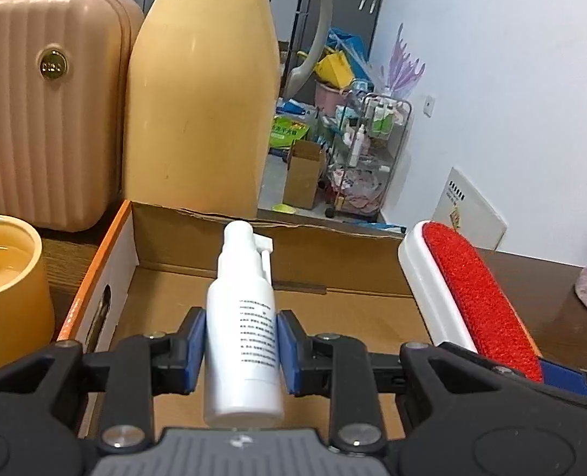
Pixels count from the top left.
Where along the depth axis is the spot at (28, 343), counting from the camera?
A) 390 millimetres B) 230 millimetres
B

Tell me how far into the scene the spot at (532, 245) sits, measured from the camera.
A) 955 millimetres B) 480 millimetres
A

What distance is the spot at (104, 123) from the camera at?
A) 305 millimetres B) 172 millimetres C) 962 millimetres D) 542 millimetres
A

